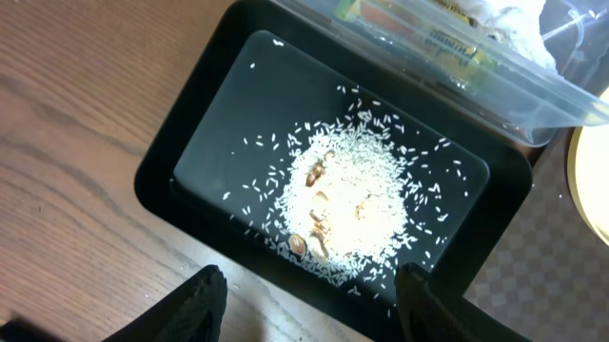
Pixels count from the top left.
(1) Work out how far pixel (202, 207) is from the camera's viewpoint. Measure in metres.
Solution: 0.278
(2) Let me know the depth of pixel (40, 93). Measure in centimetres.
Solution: 27.7
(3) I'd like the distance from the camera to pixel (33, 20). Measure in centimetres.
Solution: 27.3
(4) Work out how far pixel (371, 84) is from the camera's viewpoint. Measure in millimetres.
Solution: 264
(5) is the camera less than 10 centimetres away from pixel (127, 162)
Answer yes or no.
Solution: No.
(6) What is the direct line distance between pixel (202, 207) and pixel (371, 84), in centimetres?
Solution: 18.5
